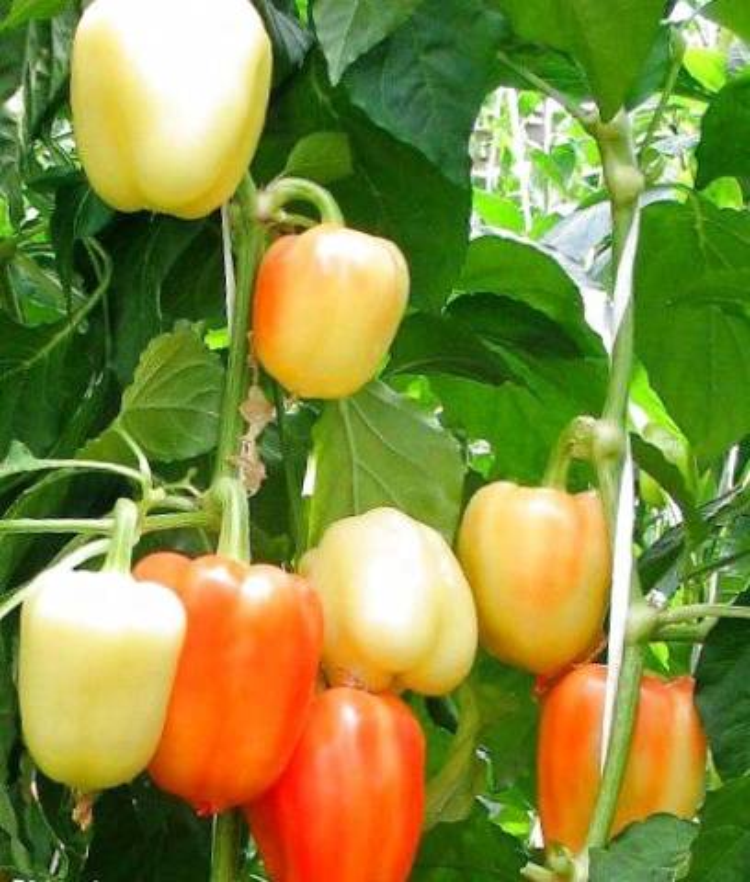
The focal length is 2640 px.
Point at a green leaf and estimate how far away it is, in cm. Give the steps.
Position in the image: (377, 182)
Endpoints: (285, 90), (460, 265)
Span in pixels = sqrt((460 - 285)^2 + (265 - 90)^2) = 247 px
Physical span ≈ 11.9 cm
Depth = focal length * physical span / span in pixels = 2640 * 11.9 / 247 = 127.2 cm
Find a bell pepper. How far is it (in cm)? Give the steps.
Position in the image: (234, 677)
Endpoints: (219, 811), (247, 565)
Span in pixels = sqrt((247 - 219)^2 + (811 - 565)^2) = 248 px
Physical span ≈ 9.9 cm
Depth = focal length * physical span / span in pixels = 2640 * 9.9 / 248 = 105.4 cm
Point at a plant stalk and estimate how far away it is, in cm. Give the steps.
Position in the image: (239, 327)
Endpoints: (228, 474), (250, 180)
Span in pixels = sqrt((250 - 228)^2 + (474 - 180)^2) = 295 px
Physical span ≈ 12.8 cm
Depth = focal length * physical span / span in pixels = 2640 * 12.8 / 295 = 114.5 cm
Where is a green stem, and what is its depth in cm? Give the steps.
Position in the image: (614, 440)
Endpoints: (603, 842), (620, 114)
Span in pixels = sqrt((620 - 603)^2 + (842 - 114)^2) = 728 px
Physical span ≈ 32.9 cm
Depth = focal length * physical span / span in pixels = 2640 * 32.9 / 728 = 119.3 cm
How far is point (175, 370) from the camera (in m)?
1.181
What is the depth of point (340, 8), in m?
1.159
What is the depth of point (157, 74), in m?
1.073
